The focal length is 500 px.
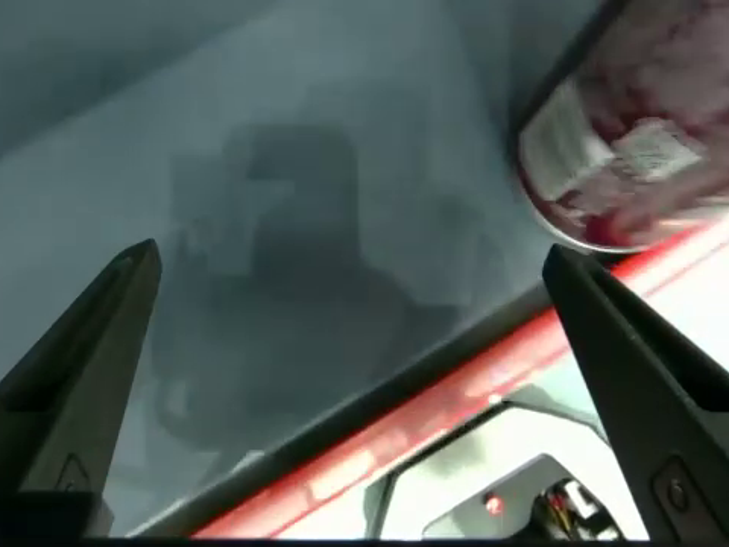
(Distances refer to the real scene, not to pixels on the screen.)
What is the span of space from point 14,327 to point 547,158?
0.18 m

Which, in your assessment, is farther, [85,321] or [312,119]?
[312,119]

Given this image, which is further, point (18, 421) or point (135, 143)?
point (135, 143)

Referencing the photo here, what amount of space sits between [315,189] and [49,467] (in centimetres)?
12.7

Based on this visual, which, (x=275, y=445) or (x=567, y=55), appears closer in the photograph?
(x=275, y=445)

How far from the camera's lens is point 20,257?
0.17m

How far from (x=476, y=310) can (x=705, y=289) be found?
0.09 metres

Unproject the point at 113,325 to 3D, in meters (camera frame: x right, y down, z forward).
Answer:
(-0.049, 0.010, 0.093)

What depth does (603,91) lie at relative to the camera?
131mm

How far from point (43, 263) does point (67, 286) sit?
13 mm

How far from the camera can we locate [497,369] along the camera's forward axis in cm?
16.7

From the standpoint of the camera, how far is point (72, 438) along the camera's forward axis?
0.250 feet

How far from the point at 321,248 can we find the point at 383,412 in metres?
0.06

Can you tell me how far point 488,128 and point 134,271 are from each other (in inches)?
5.28

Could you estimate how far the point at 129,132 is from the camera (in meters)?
0.18

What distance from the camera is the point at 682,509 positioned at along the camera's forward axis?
8.5 cm

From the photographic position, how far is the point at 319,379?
0.16 m

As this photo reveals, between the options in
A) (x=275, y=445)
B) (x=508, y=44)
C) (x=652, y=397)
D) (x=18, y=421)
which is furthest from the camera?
(x=508, y=44)

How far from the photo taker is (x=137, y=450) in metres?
0.15

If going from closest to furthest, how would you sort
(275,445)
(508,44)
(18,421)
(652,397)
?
(18,421) < (652,397) < (275,445) < (508,44)

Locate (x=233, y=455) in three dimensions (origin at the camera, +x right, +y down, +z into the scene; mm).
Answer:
(-42, 59, 156)

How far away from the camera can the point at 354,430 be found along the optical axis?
16.2 cm

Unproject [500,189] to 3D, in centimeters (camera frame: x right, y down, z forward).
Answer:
(4.7, -3.0, 18.0)
